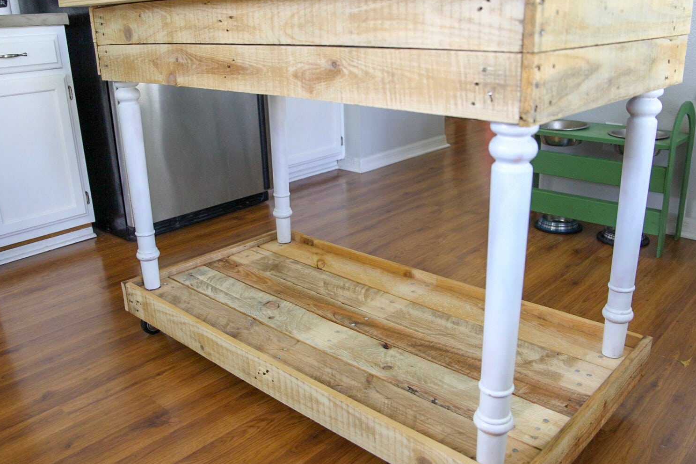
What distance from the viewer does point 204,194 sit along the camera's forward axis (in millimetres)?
2729

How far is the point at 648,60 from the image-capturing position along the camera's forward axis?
1143 mm

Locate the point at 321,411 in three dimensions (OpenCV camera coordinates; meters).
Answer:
(-0.06, 0.37, 1.28)

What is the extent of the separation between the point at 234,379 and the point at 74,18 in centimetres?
171

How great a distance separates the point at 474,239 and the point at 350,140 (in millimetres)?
1312

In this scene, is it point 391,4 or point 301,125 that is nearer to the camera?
point 391,4

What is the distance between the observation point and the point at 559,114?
89 cm

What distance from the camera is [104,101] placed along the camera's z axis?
96.4 inches

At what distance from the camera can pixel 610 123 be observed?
2.62 metres

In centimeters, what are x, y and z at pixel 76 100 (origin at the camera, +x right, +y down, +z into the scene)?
(-116, -56, 261)

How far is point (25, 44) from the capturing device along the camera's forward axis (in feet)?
7.42

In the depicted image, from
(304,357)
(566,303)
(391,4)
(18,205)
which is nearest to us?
(391,4)

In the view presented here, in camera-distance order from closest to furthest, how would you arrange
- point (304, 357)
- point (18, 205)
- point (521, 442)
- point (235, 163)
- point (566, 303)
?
1. point (521, 442)
2. point (304, 357)
3. point (566, 303)
4. point (18, 205)
5. point (235, 163)

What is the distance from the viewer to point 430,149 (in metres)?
4.05

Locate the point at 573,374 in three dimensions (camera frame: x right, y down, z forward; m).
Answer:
(0.49, 0.31, 1.35)

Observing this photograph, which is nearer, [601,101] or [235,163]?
[601,101]

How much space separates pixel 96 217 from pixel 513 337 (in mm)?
2252

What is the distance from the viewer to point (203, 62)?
1.33 metres

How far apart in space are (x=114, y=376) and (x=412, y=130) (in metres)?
2.70

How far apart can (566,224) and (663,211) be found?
15.8 inches

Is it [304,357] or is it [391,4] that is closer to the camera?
[391,4]

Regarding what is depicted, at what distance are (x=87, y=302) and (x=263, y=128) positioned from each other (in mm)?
1241

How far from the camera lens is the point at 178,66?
1399 mm
